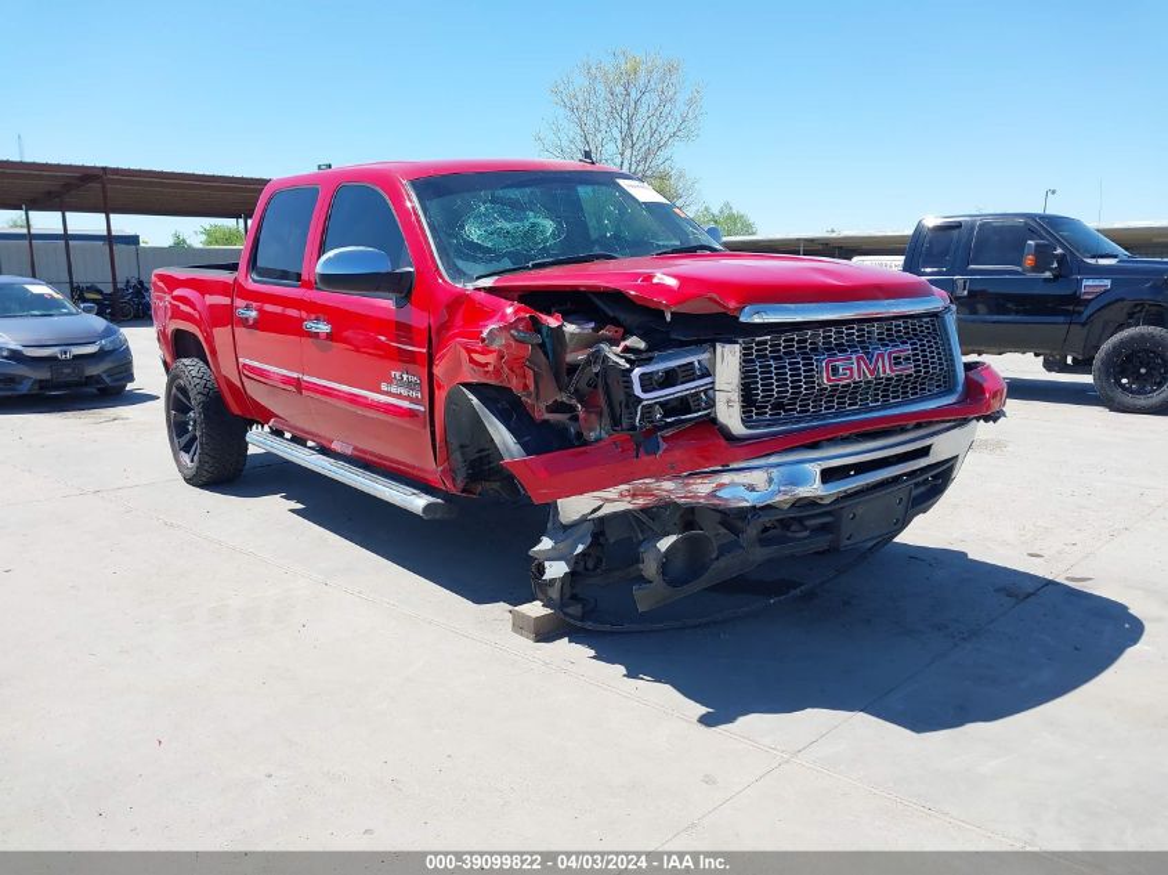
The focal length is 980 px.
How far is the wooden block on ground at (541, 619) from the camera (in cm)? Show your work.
Endpoints: (511, 627), (567, 627)
True span ≈ 24.3 cm
Span in the image = 567 − 511 = 56 px
Distance = focal length × true span ÷ span in the image = 980 × 24.3 ÷ 56 = 425.2 cm
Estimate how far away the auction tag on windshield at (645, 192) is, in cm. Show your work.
Endpoints: (616, 179), (667, 201)
True span ≈ 29.9 cm
Span in the image = √((667 − 616)² + (201 − 179)²) = 56 px
Distance = focal length × true span ÷ span in the image = 980 × 29.9 ÷ 56 = 523.2 cm
